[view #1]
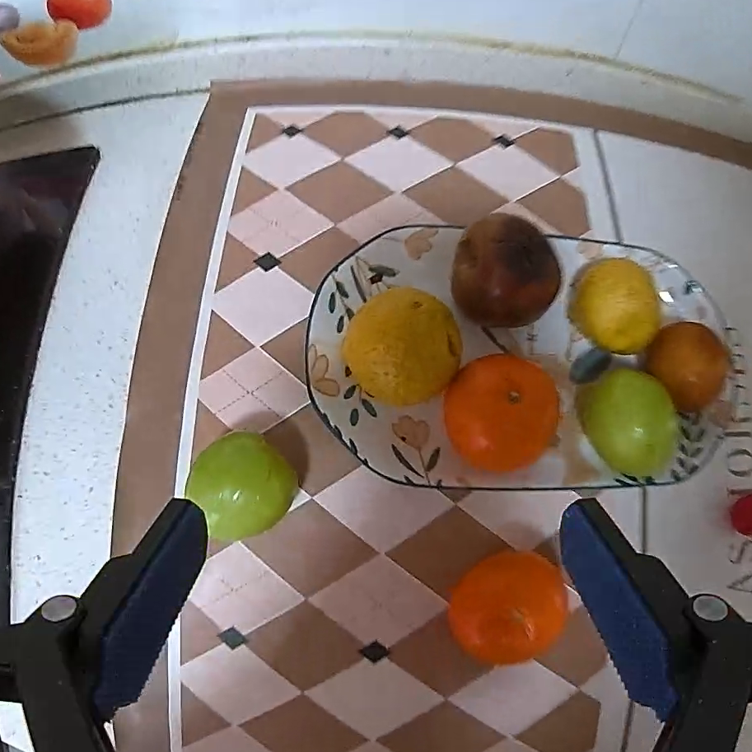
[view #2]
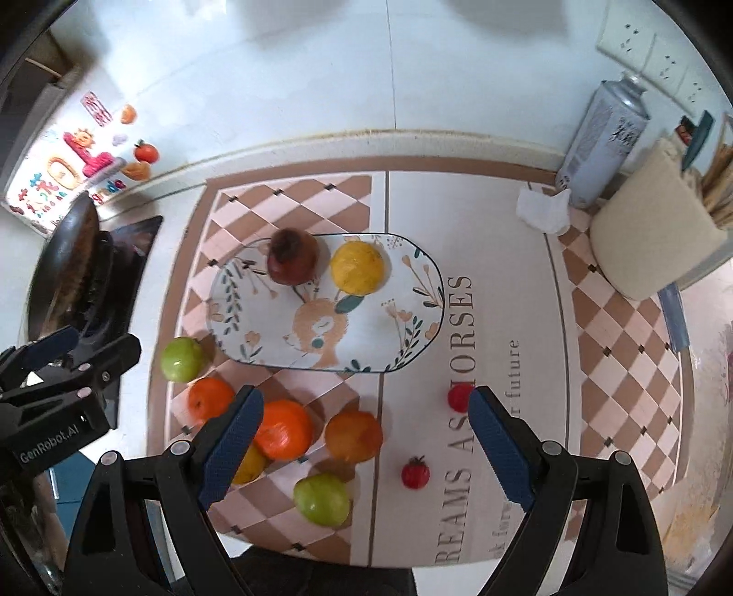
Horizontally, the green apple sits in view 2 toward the left.
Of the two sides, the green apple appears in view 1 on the right.
